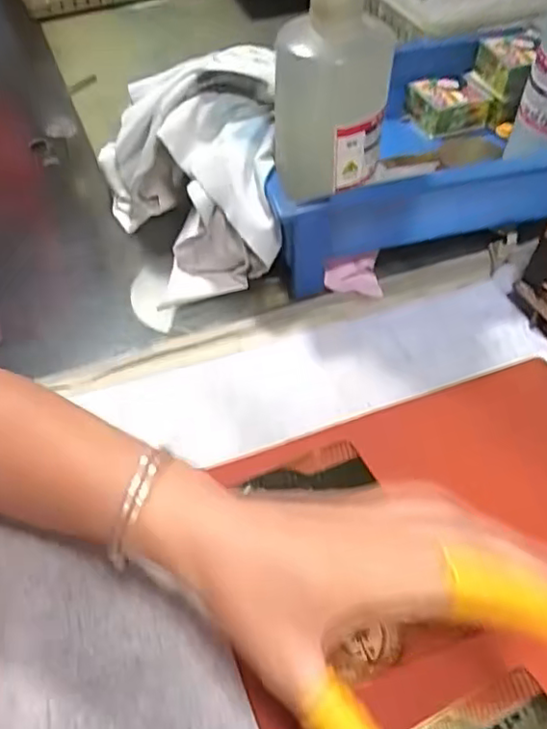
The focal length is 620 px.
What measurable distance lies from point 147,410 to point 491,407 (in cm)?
22.8

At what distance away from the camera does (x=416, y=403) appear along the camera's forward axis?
0.41m

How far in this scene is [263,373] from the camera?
427 mm

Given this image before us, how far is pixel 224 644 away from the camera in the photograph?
0.32 m

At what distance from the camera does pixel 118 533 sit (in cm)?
26.1

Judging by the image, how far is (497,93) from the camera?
558mm

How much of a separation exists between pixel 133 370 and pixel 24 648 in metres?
0.19

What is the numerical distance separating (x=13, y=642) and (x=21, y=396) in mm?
126

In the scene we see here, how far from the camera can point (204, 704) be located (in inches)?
11.56

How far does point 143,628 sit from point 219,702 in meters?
0.05

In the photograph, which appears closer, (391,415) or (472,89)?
(391,415)

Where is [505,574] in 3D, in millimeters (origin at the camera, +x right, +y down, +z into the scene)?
(84, 76, 232)

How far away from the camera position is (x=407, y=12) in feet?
2.37

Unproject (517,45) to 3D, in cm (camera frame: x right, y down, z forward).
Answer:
(21.1, -27.7, 56.8)

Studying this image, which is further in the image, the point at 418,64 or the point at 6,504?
the point at 418,64

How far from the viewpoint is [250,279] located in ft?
1.59

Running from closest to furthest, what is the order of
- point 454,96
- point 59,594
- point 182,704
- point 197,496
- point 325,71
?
point 197,496 → point 182,704 → point 59,594 → point 325,71 → point 454,96

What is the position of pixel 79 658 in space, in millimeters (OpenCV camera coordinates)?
(-98, 149, 305)

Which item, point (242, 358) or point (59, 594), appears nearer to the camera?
point (59, 594)

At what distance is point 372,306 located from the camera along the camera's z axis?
47.7 cm

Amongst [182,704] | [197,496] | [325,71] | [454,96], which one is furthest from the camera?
[454,96]

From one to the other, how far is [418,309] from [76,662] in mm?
324

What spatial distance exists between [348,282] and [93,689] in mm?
332
